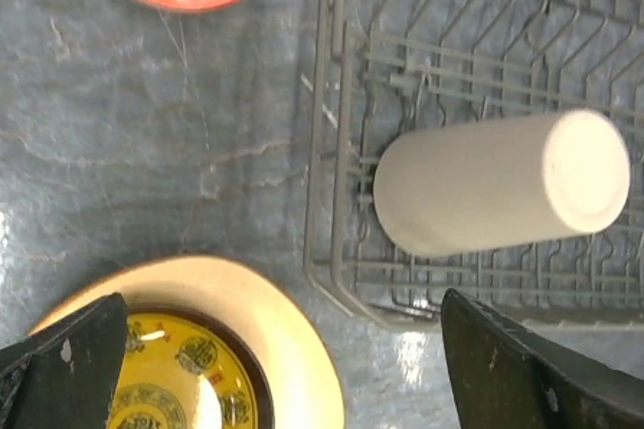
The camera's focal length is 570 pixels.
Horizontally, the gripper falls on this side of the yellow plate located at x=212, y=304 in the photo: right
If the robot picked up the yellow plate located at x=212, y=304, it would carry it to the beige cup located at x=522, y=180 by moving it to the right in the frame.
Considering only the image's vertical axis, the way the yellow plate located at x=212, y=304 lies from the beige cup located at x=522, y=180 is down.
